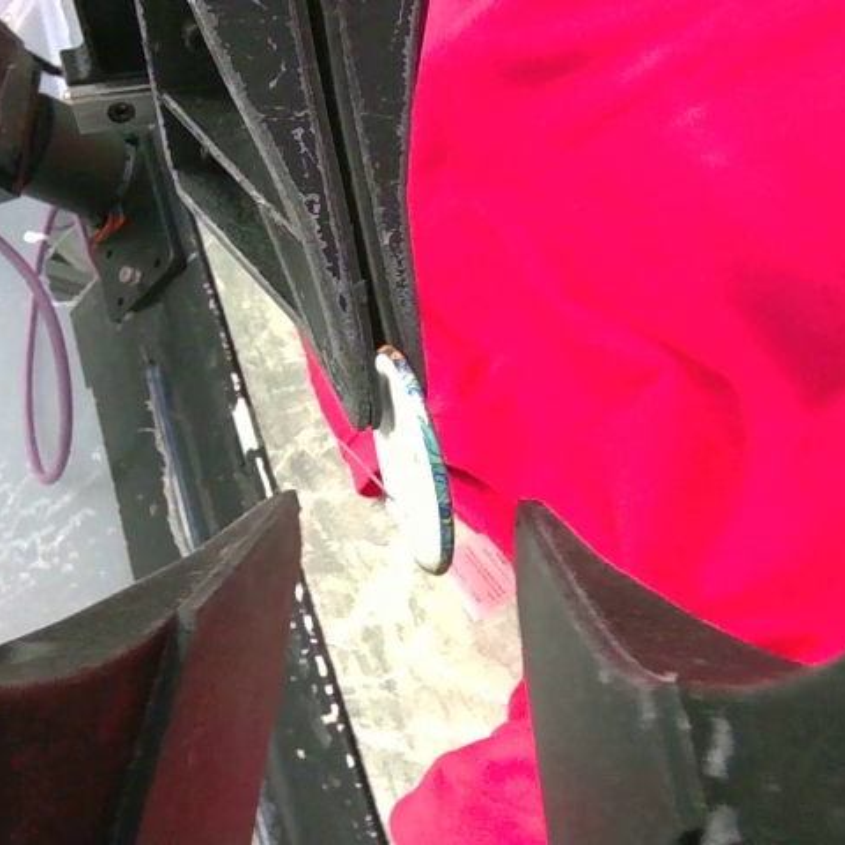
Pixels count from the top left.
how far r the fingers from the brooch at x=411, y=462
1: 0.016 meters
2: 0.034 meters
1
lateral delta fingertips to the shirt at x=819, y=263
1: 0.132 meters left
2: 0.132 meters right
2
Distance from the jaw tips to the shirt at x=819, y=263 along the approach axis?
1: 0.191 meters
2: 0.118 meters
2
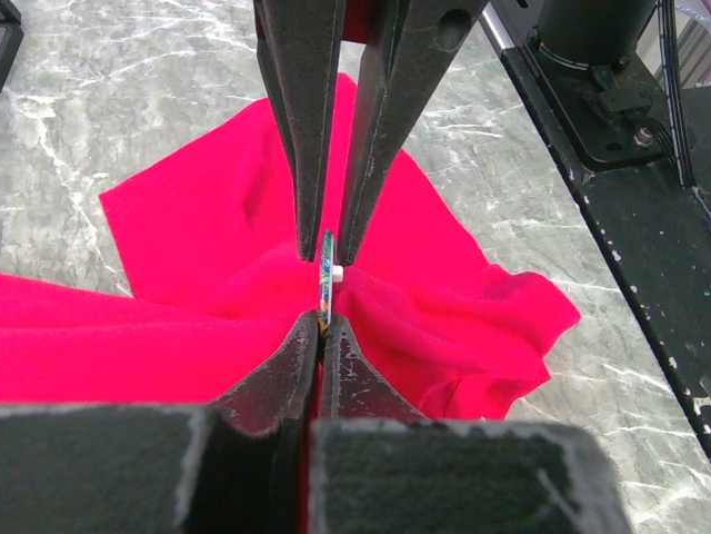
how far r the fingers from the pulled fabric at x=44, y=335
1: 0.162 meters
2: 0.301 meters
3: 0.557 meters
1
lateral delta fingertips to the black base rail at x=657, y=221
1: 0.181 meters right
2: 0.181 meters left
1
Distance from the jaw tips to the black base rail at x=657, y=221 along the approach axis?
1: 0.112 meters
2: 0.080 meters
3: 0.057 meters
1
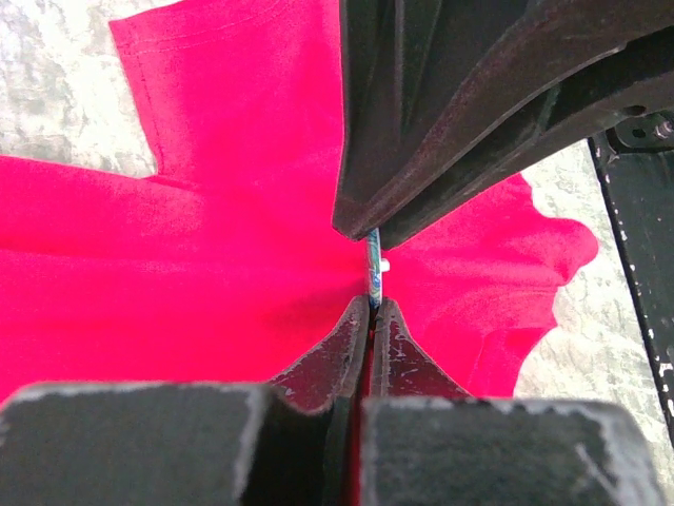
how far r the fingers from the shirt at x=162, y=242
1: 0.203 meters
2: 0.070 meters
3: 0.041 meters
4: 0.119 meters
4
